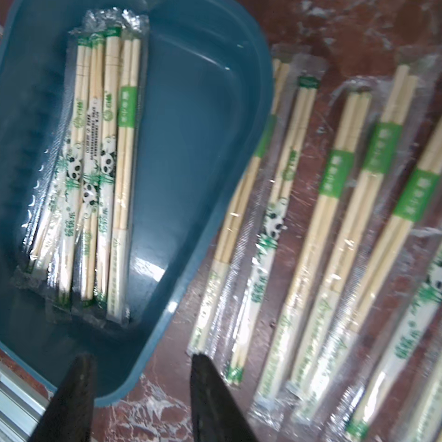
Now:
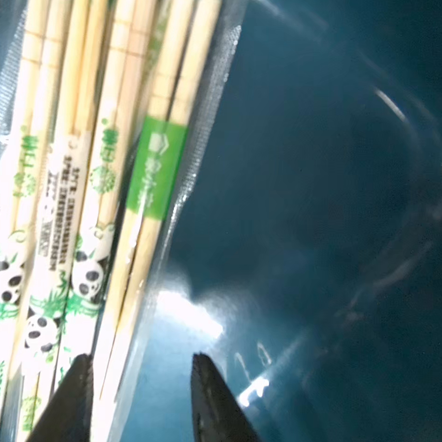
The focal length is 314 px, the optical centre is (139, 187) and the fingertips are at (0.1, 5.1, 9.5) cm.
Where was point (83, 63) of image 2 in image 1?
[97, 72]
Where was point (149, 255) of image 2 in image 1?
[131, 145]
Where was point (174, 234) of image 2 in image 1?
[140, 134]
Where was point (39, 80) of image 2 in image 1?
[82, 81]
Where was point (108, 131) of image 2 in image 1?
[108, 95]
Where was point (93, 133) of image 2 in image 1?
[102, 97]
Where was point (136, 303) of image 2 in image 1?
[126, 169]
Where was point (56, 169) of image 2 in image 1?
[89, 112]
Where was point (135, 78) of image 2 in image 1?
[115, 74]
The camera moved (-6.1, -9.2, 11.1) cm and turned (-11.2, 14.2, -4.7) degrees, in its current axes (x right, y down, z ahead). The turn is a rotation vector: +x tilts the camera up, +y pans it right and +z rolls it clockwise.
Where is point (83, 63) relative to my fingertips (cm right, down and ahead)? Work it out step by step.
Same point in image 1: (97, 72)
Lens distortion: small, but non-square pixels can throw off triangulation
Depth by eye ≈ 8.1 cm
Right of the camera ≈ -1.4 cm
Down from the camera ≈ -3.0 cm
From the fingertips = (right, down, depth) − fingertips = (-1.4, -3.0, 8.1) − (0.1, 5.1, 9.5) = (-1.5, -8.1, -1.4) cm
Between the fingers? no
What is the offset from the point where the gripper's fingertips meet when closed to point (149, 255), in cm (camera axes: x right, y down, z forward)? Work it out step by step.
Same point in image 1: (131, 145)
Lens distortion: small
Without the rotation = (131, 145) rotated by (11.2, -14.2, 4.7) degrees = (55, 73)
Shift in y = 73 − 255 = -182 px
Pixels from centre = 73 − 187 = -114 px
Depth = (focal length × move down − pixels from centre × move ahead) ÷ shift = (314 × (-9.2) − (-114) × 11.1) ÷ (-182) = (-2888.8 − (-1265.4)) ÷ (-182) = -1623.4 ÷ (-182) = 8.9 cm
Right of the camera = (x − centre x) × depth ÷ focal length = (149 − 139) × 8.9 ÷ 314 = 0.3 cm
Down from the camera = (y − centre y) × depth ÷ focal length = (255 − 187) × 8.9 ÷ 314 = 1.9 cm
From the fingertips = (right, down, depth) − fingertips = (0.3, 1.9, 8.9) − (0.1, 5.1, 9.5) = (0.2, -3.2, -0.6) cm
Between the fingers? no
